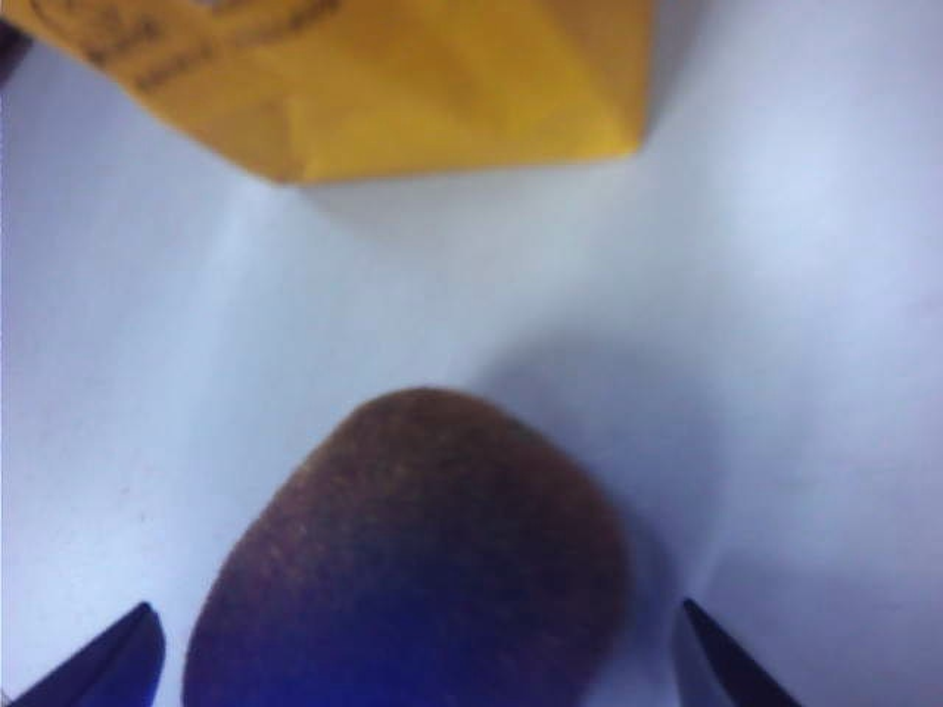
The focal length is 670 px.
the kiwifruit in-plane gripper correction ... 3 millimetres to the right, then 12 millimetres up
